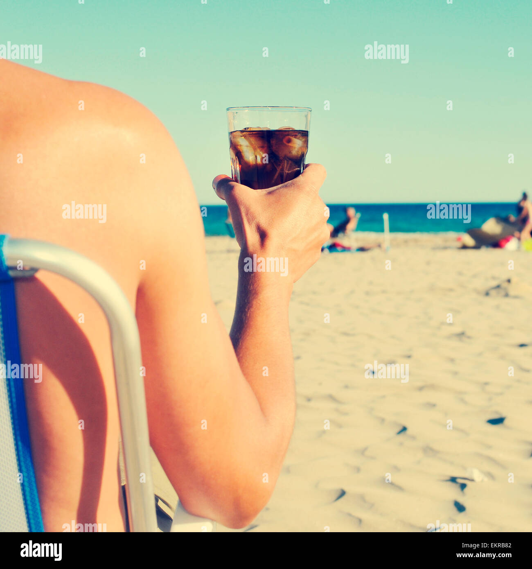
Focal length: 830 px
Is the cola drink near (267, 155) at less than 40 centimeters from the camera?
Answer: no
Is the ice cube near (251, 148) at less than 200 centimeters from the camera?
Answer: yes
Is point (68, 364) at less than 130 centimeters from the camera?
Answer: yes
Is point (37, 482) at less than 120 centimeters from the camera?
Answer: yes
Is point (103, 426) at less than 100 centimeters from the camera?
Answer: yes
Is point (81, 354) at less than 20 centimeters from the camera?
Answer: no
